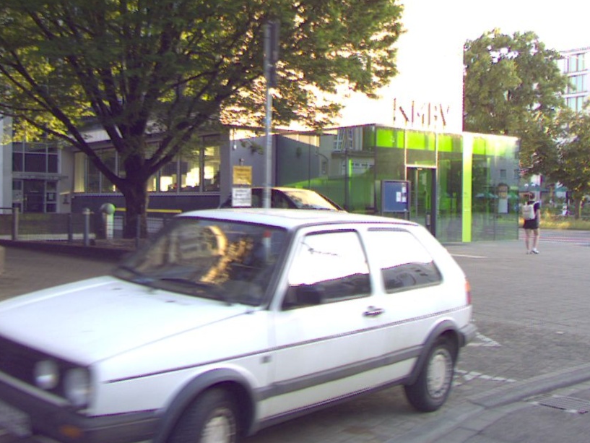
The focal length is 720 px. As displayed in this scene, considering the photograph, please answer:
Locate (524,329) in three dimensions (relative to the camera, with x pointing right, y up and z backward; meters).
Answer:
(2.61, -1.20, -8.93)

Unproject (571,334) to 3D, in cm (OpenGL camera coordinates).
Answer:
(304, -121, -872)

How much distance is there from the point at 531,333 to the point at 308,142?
18312mm

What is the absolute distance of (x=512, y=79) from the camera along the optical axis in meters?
61.1

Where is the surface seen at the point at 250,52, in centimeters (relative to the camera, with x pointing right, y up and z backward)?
(-80, 289, -1273)

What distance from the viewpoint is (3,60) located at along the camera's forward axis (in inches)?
708

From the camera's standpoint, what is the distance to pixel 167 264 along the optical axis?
15.1ft

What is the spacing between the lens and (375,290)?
16.0 ft

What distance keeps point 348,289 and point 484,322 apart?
187 inches

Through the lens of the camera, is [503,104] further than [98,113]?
Yes

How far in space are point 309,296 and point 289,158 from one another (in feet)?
74.7

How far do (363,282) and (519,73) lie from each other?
195 feet

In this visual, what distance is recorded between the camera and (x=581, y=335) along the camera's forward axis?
8.79m

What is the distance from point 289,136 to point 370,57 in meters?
10.8

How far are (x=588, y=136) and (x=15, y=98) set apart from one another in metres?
48.4

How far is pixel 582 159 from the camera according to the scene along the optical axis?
5985 centimetres

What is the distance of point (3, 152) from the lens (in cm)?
3309

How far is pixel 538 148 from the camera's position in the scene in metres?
60.8

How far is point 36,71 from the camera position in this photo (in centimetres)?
1790

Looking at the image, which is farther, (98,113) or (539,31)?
(539,31)
